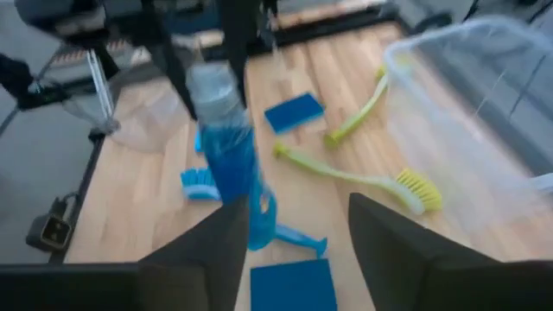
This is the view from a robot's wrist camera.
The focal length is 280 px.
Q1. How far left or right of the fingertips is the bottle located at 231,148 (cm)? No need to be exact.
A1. Looks like 4 cm to the left.

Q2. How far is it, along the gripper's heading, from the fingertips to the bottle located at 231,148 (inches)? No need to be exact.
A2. Estimated 4 in.

